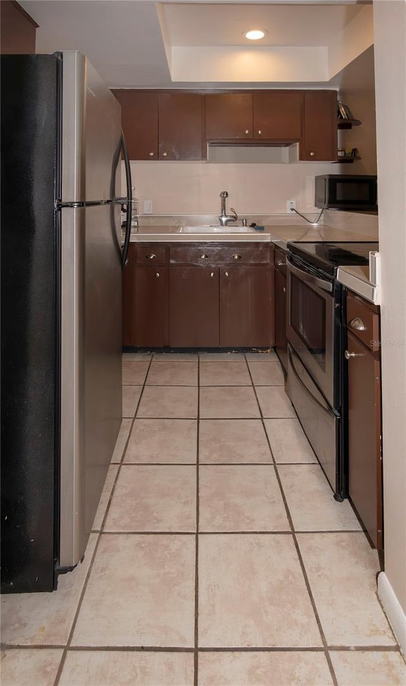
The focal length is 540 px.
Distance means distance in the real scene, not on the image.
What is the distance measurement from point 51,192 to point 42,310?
0.32 meters

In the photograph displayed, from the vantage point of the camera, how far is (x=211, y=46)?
4227 mm

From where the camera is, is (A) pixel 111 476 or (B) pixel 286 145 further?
(B) pixel 286 145

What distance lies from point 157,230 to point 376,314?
3095mm

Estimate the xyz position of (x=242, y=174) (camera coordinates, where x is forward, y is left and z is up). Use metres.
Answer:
(4.64, -0.34, 1.44)

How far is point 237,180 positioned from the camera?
4.64m

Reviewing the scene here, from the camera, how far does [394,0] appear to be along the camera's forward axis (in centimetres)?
126

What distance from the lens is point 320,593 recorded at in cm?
152

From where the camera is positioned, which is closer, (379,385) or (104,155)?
(379,385)

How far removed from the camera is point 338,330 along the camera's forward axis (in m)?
1.91

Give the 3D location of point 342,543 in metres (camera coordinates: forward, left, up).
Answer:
(1.76, -0.46, -0.65)

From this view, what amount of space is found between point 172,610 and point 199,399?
5.83 ft

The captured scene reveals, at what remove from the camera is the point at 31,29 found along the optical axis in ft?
9.86

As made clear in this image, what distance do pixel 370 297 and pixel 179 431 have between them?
1447mm

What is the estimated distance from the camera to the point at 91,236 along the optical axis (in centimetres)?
164

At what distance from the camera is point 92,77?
1.59 metres

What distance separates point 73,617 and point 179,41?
4017 mm

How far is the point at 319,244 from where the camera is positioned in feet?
9.25

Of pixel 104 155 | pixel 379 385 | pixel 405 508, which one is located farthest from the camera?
pixel 104 155

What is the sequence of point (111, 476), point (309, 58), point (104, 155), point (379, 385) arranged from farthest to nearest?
1. point (309, 58)
2. point (111, 476)
3. point (104, 155)
4. point (379, 385)

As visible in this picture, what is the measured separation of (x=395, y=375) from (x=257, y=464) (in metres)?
1.13

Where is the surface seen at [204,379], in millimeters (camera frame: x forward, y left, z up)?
(3590, -11, -243)

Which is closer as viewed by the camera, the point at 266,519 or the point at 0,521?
the point at 0,521
